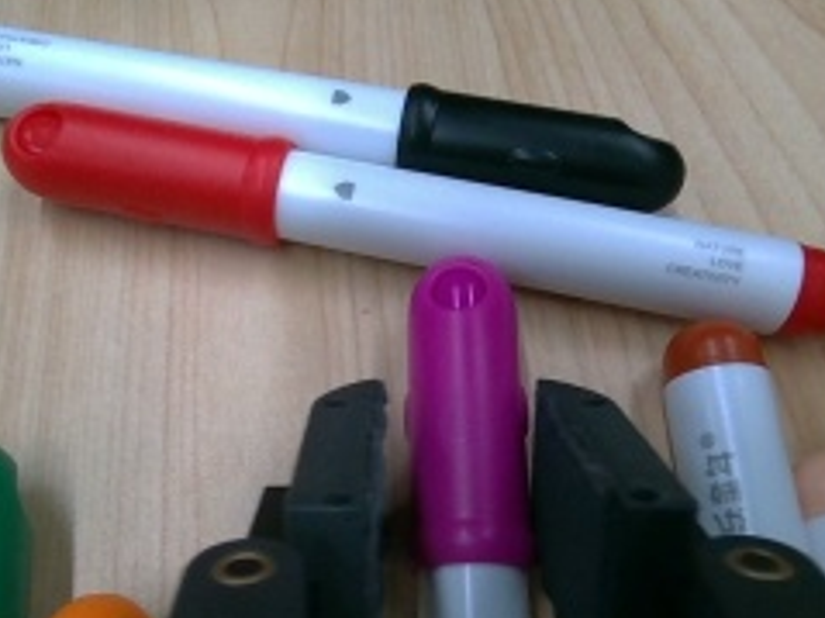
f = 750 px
Which object, the magenta-capped marker at 464,384 or the red marker at 108,160, has more distance to the camera?

red marker

With the gripper opened to 1.2 inches, will the magenta-capped marker at 464,384 fit between the fingers? Write 1 for yes and 0 for no.

1

